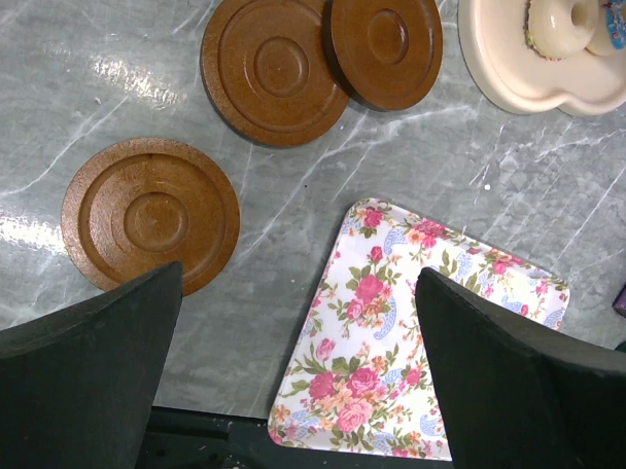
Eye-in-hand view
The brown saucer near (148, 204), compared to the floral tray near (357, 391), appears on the left side in the image.
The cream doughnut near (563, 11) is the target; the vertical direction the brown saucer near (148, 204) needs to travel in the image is up.
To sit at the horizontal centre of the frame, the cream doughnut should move left.
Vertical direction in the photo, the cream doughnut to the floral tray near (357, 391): down.
